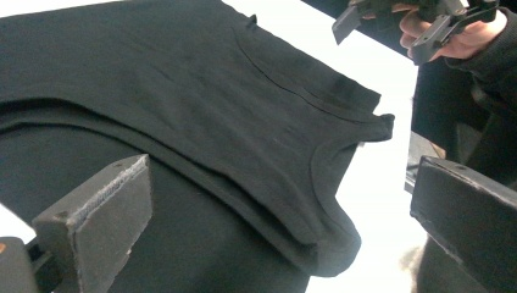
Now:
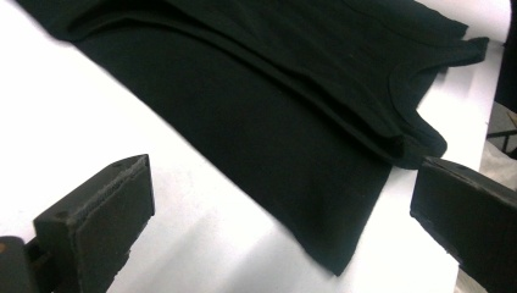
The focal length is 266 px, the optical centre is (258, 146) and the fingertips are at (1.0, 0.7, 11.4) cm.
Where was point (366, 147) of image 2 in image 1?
[284, 254]
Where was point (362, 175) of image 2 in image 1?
[281, 285]
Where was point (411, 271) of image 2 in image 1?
out of view
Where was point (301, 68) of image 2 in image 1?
[222, 164]
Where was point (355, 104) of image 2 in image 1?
[275, 202]
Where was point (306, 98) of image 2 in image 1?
[225, 200]
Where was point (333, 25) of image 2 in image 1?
[257, 106]
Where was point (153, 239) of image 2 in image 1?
out of view
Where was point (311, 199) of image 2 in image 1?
out of view
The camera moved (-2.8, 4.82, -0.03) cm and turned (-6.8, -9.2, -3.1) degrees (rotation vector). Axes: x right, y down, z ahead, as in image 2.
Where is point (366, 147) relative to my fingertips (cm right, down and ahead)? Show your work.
Match in image 1: (284, 254)
Lens distortion: small
Corrected for the turn = (284, 254) rotated by (6.8, 9.2, 3.1) degrees = (321, 223)
Shift in y = 223 - 147 = 76 px
Pixels from centre = 223 - 146 = 77 px
Depth = (focal length * move down - pixels from centre * move ahead) / shift = (266 * 4.82 - 77 * (-0.03)) / 76 = (1282.12 - (-2.31)) / 76 = 1284.43 / 76 = 16.9 cm
Right of the camera = (x - centre x) * depth / focal length = (366 - 258) * 16.9 / 266 = 6.9 cm
Down from the camera = (y - centre y) * depth / focal length = (147 - 146) * 16.9 / 266 = 0.1 cm
Offset = (right, down, depth) - fingertips = (6.9, 0.1, 16.9) - (1.0, 0.7, 11.4) = (5.9, -0.6, 5.5) cm
Between the fingers? no
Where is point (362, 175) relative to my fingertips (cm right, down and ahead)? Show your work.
Match in image 1: (281, 285)
Lens distortion: small
Corrected for the turn = (281, 285) rotated by (6.8, 9.2, 3.1) degrees = (316, 252)
Shift in y = 252 - 175 = 77 px
Pixels from centre = 252 - 146 = 106 px
Depth = (focal length * move down - pixels from centre * move ahead) / shift = (266 * 4.82 - 106 * (-0.03)) / 77 = (1282.12 - (-3.18)) / 77 = 1285.3 / 77 = 16.7 cm
Right of the camera = (x - centre x) * depth / focal length = (362 - 258) * 16.7 / 266 = 6.5 cm
Down from the camera = (y - centre y) * depth / focal length = (175 - 146) * 16.7 / 266 = 1.8 cm
Offset = (right, down, depth) - fingertips = (6.5, 1.8, 16.7) - (1.0, 0.7, 11.4) = (5.5, 1.1, 5.3) cm
Between the fingers? no
